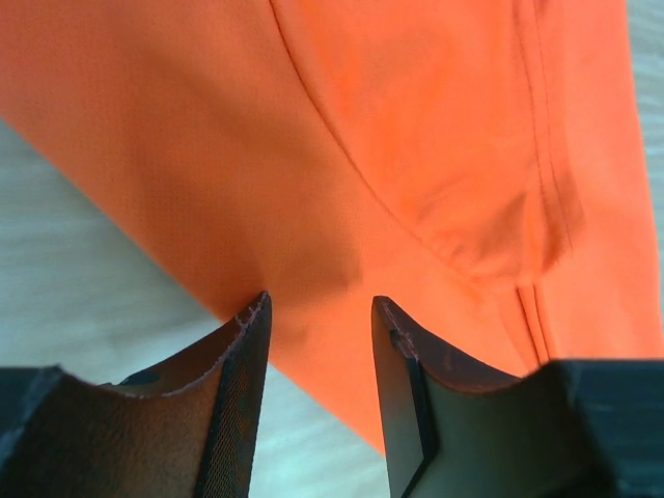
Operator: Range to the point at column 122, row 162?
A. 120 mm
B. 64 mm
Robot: A
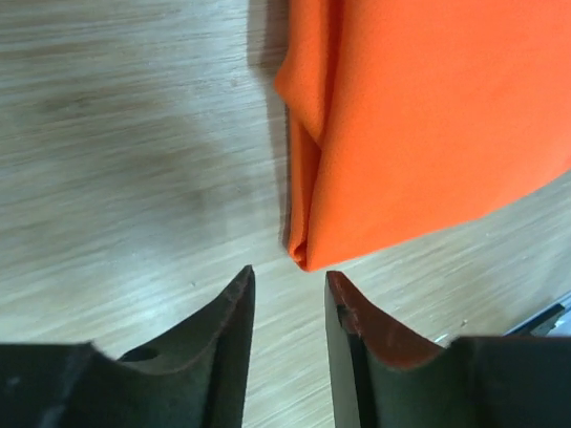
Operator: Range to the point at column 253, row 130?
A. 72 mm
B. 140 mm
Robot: B
